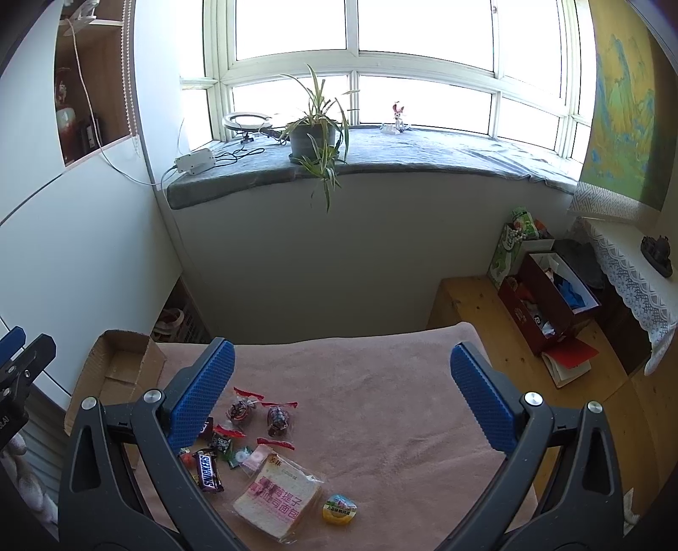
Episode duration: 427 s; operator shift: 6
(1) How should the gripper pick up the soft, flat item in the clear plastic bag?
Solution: Grip it gently by its edges so that it doesn't get squashed.
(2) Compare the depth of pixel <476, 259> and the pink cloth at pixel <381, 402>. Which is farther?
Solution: pixel <476, 259>
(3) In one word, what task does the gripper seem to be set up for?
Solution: Packing
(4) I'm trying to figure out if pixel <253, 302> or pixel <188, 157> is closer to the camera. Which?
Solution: pixel <188, 157>
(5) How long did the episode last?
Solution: 427 s
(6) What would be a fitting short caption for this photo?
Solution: Robot gripper above scattered snacks
